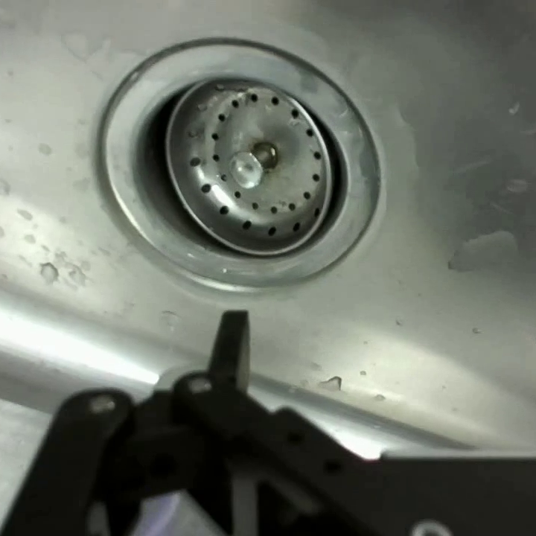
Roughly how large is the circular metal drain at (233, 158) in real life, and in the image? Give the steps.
True size: about 11.5 cm
Opposite edges: (162, 50), (313, 278)
Size in the image = sqrt((313 - 162)^2 + (278 - 50)^2) = 273 px
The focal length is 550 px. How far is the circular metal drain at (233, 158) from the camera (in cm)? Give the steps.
Depth = focal length * true size / size in the image = 550 * 11.5 / 273 = 23.2 cm
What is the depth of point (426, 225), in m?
0.227
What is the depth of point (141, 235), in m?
0.247
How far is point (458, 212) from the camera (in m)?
0.221
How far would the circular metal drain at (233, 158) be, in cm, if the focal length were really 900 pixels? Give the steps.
Depth = focal length * true size / size in the image = 900 * 11.5 / 273 = 37.9 cm
